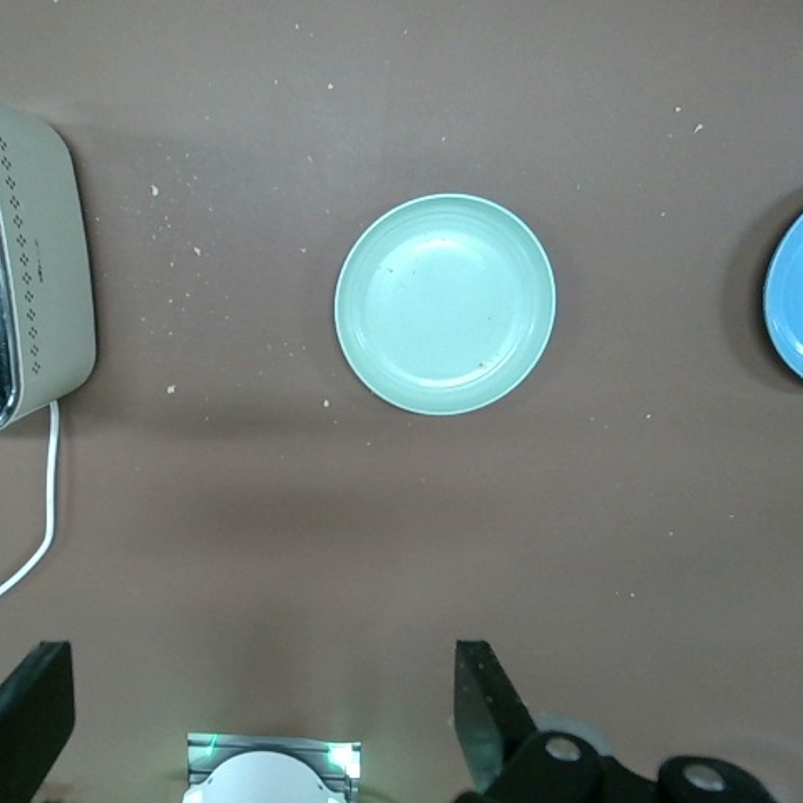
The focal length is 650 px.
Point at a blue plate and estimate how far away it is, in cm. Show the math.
Pixel: (444, 300)
Edge pixels: (444, 194), (444, 414)
Span in the image = 414 - 194 = 220 px
Actual span ≈ 19.7 cm
Depth = focal length * actual span / span in the image = 650 * 19.7 / 220 = 58.2 cm
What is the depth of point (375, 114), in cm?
56.5
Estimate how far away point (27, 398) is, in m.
0.476
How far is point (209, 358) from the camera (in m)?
0.621
